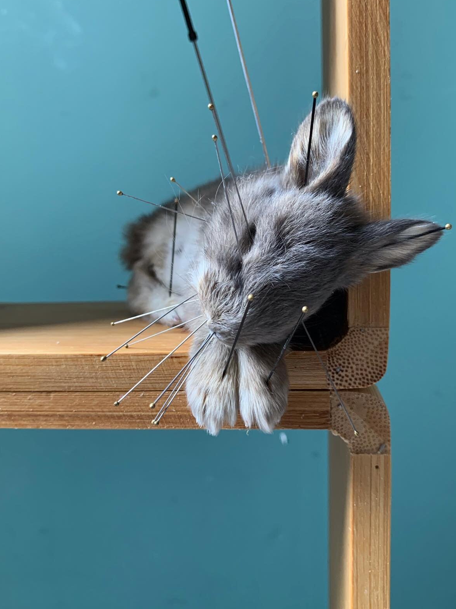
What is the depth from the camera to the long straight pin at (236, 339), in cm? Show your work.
Edges: (251, 294), (223, 378)
True span across the line of sight ~ 2.2 cm
Span in pixels = sqrt((251 - 223)**2 + (378 - 294)**2) = 89 px
Focal length ~ 870 px
Depth = focal length * true span / span in pixels = 870 * 2.2 / 89 = 21.5 cm
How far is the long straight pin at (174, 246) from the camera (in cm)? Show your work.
Edges: (176, 197), (170, 295)
True span across the line of sight ~ 3.5 cm
Span in pixels = sqrt((176 - 170)**2 + (295 - 197)**2) = 98 px
Depth = focal length * true span / span in pixels = 870 * 3.5 / 98 = 31.1 cm
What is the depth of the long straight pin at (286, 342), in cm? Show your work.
Edges: (306, 306), (266, 385)
True span across the line of sight ~ 2.4 cm
Span in pixels = sqrt((306 - 266)**2 + (385 - 306)**2) = 89 px
Depth = focal length * true span / span in pixels = 870 * 2.4 / 89 = 23.5 cm
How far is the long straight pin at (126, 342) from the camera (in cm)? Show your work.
Edges: (100, 360), (193, 295)
True span across the line of sight ~ 3.3 cm
Span in pixels = sqrt((193 - 100)**2 + (360 - 295)**2) = 113 px
Depth = focal length * true span / span in pixels = 870 * 3.3 / 113 = 25.4 cm
